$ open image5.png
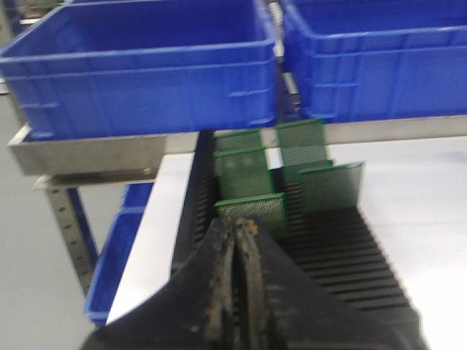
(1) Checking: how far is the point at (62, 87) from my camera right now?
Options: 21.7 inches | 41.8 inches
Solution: 21.7 inches
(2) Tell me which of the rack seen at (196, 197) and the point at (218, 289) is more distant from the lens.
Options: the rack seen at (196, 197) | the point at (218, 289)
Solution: the rack seen at (196, 197)
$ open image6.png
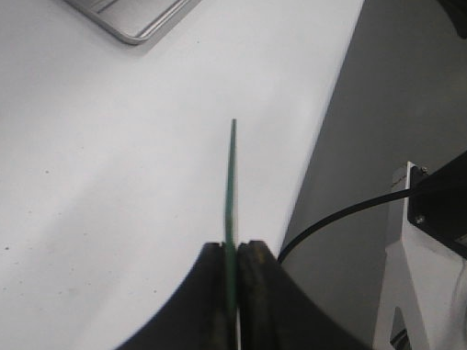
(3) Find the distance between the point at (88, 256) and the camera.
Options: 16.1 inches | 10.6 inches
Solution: 10.6 inches
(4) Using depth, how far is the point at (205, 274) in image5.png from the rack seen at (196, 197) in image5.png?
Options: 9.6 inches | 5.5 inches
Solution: 9.6 inches
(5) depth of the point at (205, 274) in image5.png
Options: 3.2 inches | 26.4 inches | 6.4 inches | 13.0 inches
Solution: 3.2 inches
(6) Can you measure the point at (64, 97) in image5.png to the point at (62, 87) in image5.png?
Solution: 0.7 inches.
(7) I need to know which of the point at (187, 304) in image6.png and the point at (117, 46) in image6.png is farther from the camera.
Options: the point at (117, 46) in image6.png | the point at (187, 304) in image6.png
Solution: the point at (117, 46) in image6.png
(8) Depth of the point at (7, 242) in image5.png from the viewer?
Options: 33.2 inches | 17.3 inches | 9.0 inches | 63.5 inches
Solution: 63.5 inches
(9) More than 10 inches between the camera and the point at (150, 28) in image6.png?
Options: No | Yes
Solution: Yes
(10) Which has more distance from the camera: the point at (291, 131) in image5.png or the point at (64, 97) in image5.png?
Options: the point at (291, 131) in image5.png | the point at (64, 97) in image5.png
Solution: the point at (64, 97) in image5.png
